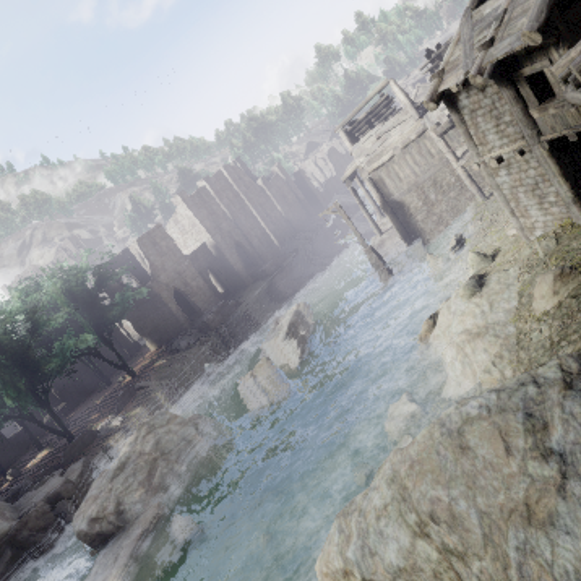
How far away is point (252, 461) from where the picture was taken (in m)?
23.1

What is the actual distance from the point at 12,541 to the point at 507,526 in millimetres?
26521

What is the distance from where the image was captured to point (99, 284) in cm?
4302

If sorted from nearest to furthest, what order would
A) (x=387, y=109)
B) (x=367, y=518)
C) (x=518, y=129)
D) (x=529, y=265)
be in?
1. (x=367, y=518)
2. (x=518, y=129)
3. (x=529, y=265)
4. (x=387, y=109)

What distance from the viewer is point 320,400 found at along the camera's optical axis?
23.8 m

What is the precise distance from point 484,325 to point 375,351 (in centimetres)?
796

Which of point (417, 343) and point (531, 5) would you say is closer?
point (531, 5)

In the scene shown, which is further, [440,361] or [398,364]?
[398,364]

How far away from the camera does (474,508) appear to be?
723 cm

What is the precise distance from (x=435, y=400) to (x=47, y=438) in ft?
129

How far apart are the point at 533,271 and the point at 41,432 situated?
47082mm

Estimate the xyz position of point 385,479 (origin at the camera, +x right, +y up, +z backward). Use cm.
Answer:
(151, -303, -875)

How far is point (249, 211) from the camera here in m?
63.0

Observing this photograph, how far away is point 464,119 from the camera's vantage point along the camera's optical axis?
59.1ft

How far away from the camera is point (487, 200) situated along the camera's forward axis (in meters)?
30.5

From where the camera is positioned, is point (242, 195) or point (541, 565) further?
point (242, 195)

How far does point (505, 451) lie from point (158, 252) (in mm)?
45619

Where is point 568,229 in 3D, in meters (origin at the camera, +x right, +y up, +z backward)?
(8.49, 1.93, -16.31)

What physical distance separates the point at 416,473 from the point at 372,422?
1063cm

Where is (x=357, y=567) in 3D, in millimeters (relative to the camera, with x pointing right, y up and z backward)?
(991, -4159, -8238)

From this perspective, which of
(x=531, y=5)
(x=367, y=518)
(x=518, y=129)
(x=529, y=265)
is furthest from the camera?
(x=529, y=265)

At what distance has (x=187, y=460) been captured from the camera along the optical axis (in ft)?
79.3

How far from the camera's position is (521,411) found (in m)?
7.87
